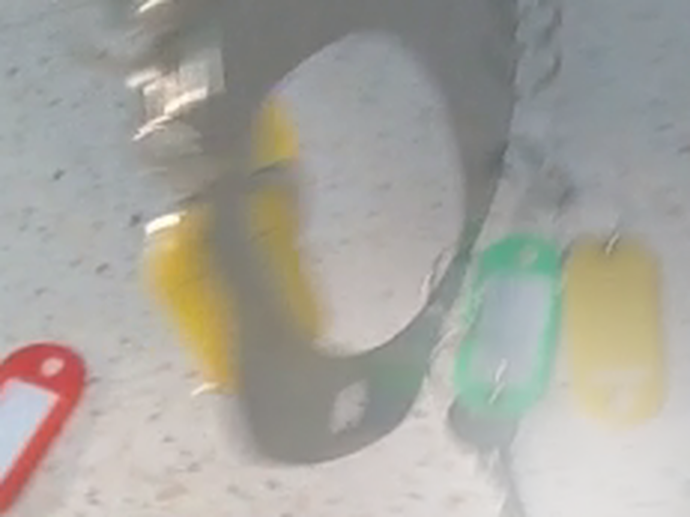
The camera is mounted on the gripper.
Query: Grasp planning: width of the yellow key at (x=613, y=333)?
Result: 22 mm
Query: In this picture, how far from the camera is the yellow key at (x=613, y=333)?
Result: 263 mm
